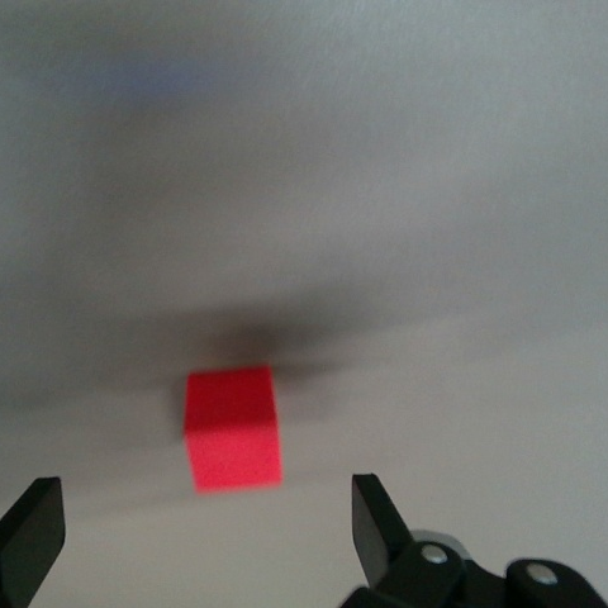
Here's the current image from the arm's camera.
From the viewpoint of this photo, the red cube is 170 millimeters away.
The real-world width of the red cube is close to 33 millimeters.
